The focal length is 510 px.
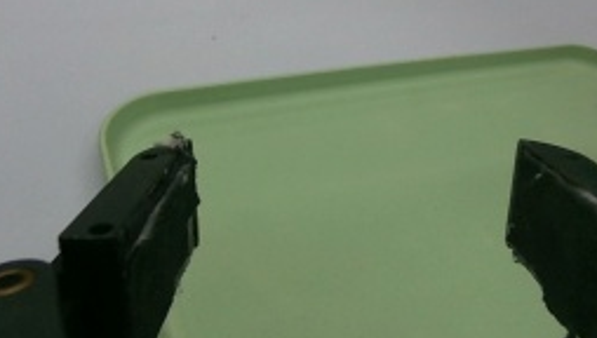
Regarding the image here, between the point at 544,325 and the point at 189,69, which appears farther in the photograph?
the point at 189,69

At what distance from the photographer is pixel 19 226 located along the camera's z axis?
0.205 m

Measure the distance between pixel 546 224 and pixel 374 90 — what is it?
0.747 ft

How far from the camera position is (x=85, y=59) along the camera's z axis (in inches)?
11.31

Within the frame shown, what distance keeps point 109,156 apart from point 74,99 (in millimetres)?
58

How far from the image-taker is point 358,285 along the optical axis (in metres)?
0.207

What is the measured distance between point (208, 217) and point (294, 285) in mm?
48

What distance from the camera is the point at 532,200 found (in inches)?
3.66

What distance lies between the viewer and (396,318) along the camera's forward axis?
20.0 cm

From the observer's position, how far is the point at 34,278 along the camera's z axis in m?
0.065

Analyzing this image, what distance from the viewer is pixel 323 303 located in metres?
0.199

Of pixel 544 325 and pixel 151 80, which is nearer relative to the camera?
pixel 544 325

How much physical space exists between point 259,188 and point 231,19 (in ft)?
0.523

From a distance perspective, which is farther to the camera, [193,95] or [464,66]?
[464,66]

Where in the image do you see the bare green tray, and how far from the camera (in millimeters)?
[370, 163], 261 millimeters

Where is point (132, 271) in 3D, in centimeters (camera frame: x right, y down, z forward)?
(-2.2, 1.4, 6.9)

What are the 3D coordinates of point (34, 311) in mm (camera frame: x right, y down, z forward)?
(-30, 16, 59)

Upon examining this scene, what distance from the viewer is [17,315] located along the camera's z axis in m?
0.058
